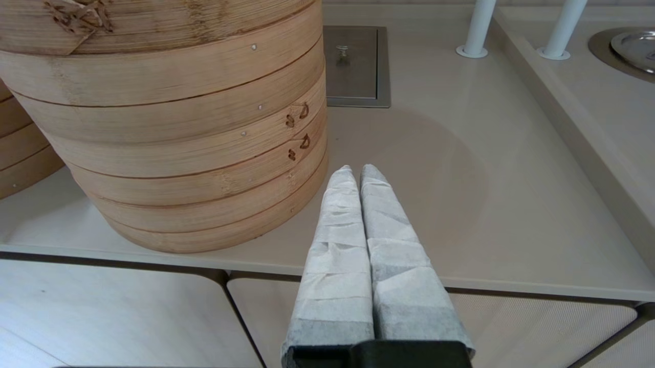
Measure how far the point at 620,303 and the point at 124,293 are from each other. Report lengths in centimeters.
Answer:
46.7 cm
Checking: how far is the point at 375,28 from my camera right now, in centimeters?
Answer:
62.2 cm
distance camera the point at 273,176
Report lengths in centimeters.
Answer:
27.6 cm
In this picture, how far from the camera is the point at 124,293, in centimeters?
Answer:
33.8 cm
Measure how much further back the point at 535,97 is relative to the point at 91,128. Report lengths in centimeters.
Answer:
24.5 cm
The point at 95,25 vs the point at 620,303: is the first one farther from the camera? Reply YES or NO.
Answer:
NO
